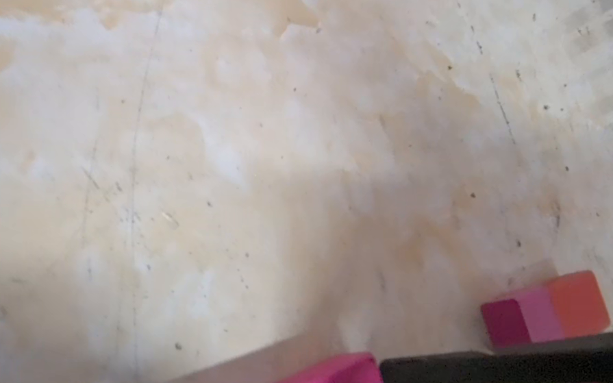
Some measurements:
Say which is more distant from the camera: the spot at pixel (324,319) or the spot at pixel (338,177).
spot at pixel (338,177)
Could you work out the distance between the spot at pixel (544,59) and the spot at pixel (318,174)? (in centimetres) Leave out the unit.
27.3
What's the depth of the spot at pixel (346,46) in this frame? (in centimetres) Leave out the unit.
22.1
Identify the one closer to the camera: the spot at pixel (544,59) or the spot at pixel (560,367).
spot at pixel (560,367)
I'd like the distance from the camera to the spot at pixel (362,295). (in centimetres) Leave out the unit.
17.4
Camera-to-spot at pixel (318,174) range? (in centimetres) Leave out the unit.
17.9
